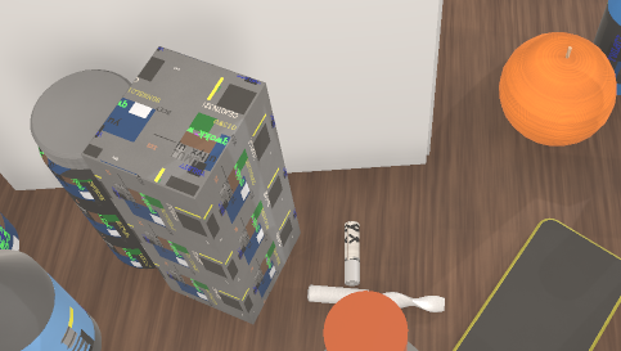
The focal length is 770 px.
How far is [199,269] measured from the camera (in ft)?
1.515

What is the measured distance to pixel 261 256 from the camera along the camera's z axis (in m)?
0.485

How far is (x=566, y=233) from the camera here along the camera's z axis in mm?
523

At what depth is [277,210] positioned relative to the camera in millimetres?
481

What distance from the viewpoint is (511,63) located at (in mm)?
535

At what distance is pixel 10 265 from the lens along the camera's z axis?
16.96 inches

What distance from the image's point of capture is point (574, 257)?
514 millimetres
